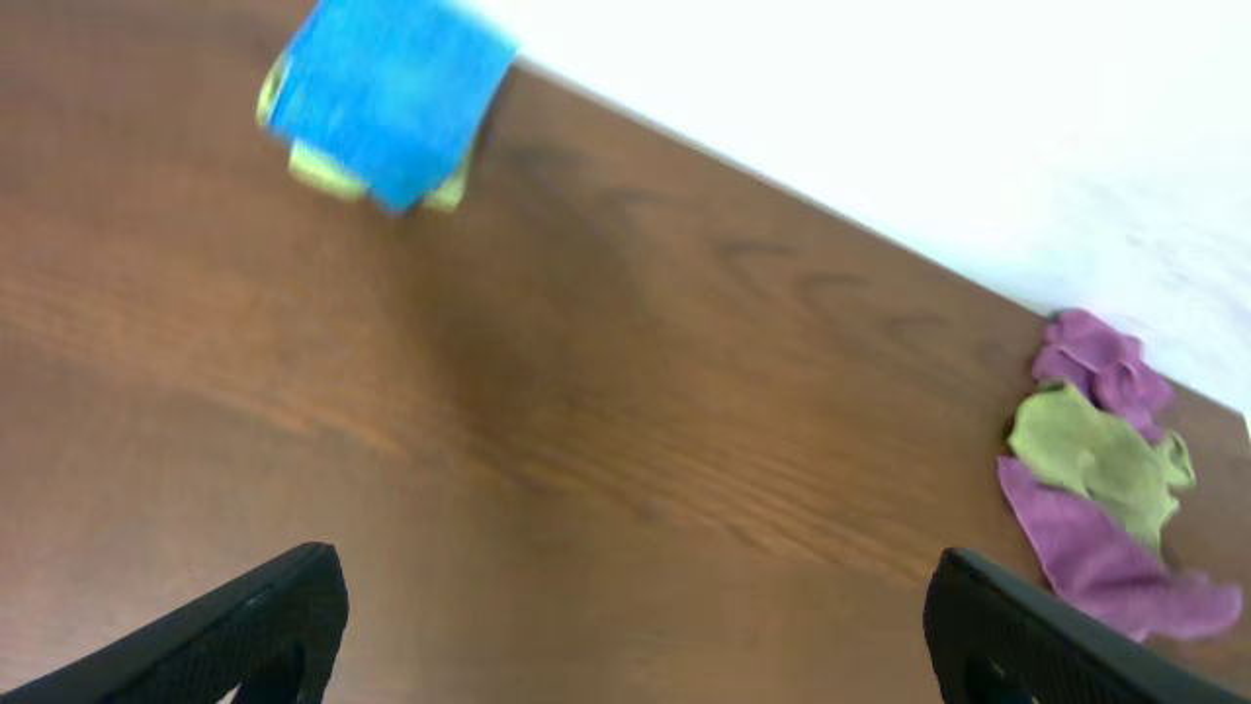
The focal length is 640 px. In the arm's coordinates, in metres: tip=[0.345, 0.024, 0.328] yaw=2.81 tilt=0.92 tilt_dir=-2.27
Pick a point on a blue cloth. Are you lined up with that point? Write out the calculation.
Blue cloth: at (397, 61)
Spot straight below the gripper: (384, 597)
Gap right in the picture: about -0.046 m, after correcting for the viewing angle (in raw pixels, the point is right of the landing spot)
Gap up in the picture: about 0.336 m
Picture right, in the arm's axes = (cos(yaw), sin(yaw)) = (cos(2.81), sin(2.81)) = (-0.946, 0.326)
Picture up, in the arm's axes = (-sin(yaw), cos(yaw)) = (-0.326, -0.946)
Move = gap right * picture right + gap up * picture up = -0.046 * (-0.946, 0.326) + 0.336 * (-0.326, -0.946) = (-0.066, -0.333) m
Target = tip + move = (0.345, 0.024) + (-0.066, -0.333) = (0.279, -0.309) m
Length of the move = sqrt((-0.066)^2 + (-0.333)^2) = 0.339 m
Lined up (within 0.02 m)? 0.339 >= 0.02, so no
